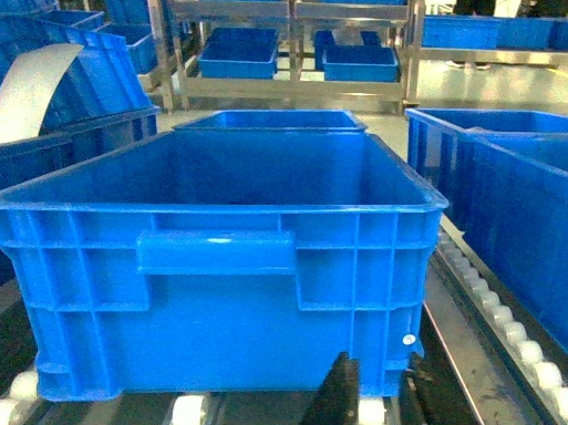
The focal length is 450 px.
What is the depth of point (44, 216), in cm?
29.7
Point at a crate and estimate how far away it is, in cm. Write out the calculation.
Location: (216, 286)
Edge pixels: (10, 258), (430, 252)
Size in the image = √((430 − 10)² + (258 − 252)²) = 420 px
True size ≈ 29.9 cm
Distance = focal length × true size / size in the image = 450 × 29.9 / 420 = 32.0 cm
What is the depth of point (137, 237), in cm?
29.5
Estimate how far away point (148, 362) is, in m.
0.350
